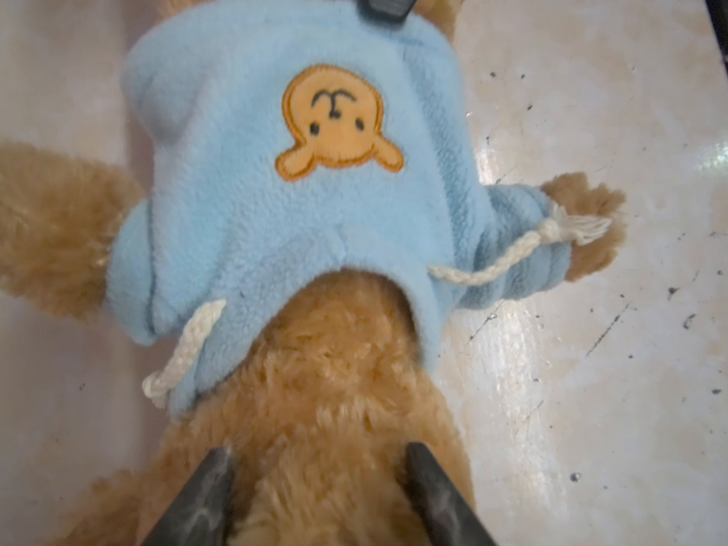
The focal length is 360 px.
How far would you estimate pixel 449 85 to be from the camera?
0.125 metres

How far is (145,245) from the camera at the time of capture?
0.295ft

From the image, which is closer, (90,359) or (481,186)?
(481,186)

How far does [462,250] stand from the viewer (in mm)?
131

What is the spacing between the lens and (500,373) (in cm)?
18.8

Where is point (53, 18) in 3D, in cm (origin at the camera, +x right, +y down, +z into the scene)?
(-18.7, -14.3, 18.9)

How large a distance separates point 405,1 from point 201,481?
0.459 feet

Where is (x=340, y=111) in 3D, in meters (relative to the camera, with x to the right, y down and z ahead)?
(-0.008, -0.045, 0.108)

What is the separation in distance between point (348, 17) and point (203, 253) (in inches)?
3.33

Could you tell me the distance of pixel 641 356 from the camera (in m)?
0.197

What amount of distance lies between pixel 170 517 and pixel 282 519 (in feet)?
0.076

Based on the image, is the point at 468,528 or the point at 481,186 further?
the point at 481,186

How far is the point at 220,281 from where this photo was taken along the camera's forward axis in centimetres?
9.5

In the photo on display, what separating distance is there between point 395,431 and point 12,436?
7.72 inches

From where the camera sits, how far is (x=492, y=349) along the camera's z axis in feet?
0.621

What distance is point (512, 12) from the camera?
0.711ft

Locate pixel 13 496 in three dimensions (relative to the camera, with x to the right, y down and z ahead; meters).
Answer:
(-0.169, 0.101, 0.156)

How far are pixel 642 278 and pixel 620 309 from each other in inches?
0.75

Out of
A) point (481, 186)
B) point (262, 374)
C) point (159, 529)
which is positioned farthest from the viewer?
point (481, 186)

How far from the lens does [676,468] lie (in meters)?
0.191

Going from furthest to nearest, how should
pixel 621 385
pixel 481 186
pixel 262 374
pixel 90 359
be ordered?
pixel 621 385 > pixel 90 359 > pixel 481 186 > pixel 262 374

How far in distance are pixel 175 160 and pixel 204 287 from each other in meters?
0.035

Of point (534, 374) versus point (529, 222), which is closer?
point (529, 222)
